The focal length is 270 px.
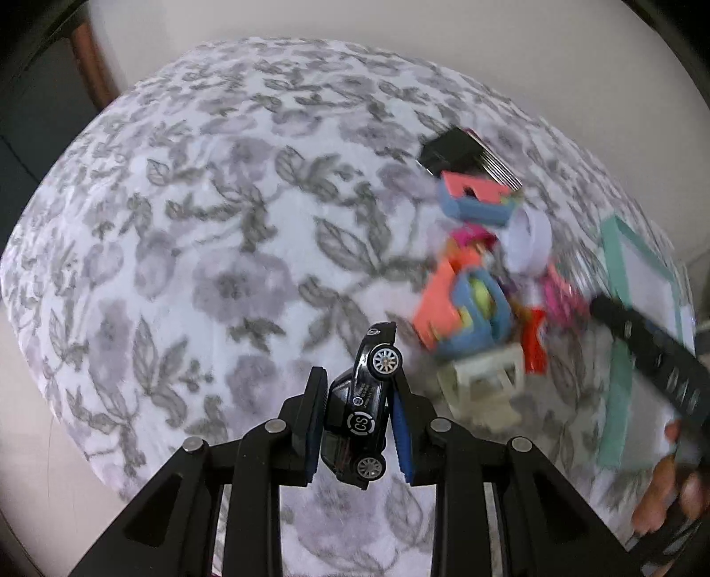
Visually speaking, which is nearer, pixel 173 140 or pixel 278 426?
pixel 278 426

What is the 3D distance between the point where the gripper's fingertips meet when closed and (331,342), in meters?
0.042

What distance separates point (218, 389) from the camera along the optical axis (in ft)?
0.502

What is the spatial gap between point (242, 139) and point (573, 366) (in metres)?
0.376

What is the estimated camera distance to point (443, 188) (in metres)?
0.201

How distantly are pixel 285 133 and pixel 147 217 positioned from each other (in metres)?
0.155

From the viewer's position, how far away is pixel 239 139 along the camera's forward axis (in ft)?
0.721

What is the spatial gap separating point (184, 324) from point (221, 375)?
0.046 meters

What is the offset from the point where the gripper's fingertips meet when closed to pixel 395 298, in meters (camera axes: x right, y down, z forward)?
(0.028, -0.039, 0.051)

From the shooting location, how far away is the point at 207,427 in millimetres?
144

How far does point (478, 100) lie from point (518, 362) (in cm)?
37.1

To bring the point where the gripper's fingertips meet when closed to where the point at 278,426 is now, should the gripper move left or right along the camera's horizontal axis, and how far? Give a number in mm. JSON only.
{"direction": "left", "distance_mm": 22}

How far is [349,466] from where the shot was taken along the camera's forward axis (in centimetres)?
9.2

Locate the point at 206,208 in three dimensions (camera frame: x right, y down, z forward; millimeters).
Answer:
(-122, -80, 192)

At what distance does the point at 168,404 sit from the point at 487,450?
0.185 m

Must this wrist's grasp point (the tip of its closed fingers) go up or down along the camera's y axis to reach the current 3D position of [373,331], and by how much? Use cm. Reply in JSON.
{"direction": "up", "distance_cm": 2.4}

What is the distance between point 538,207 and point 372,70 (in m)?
0.295

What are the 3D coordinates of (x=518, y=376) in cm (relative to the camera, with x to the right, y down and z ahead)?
(10.5, 4.6, 14.6)

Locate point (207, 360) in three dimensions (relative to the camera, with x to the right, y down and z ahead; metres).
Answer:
(-0.096, 0.036, 0.158)

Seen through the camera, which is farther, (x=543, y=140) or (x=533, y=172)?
(x=543, y=140)

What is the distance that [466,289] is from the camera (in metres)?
0.115

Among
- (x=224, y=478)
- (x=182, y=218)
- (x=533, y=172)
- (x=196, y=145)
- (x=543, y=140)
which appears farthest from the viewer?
(x=543, y=140)

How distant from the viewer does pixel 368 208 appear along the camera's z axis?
0.202 m

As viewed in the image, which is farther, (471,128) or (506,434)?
(471,128)

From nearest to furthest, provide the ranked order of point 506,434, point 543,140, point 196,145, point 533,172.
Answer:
point 506,434, point 196,145, point 533,172, point 543,140

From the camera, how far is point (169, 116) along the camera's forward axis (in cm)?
23.7

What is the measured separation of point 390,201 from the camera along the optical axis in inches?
8.12
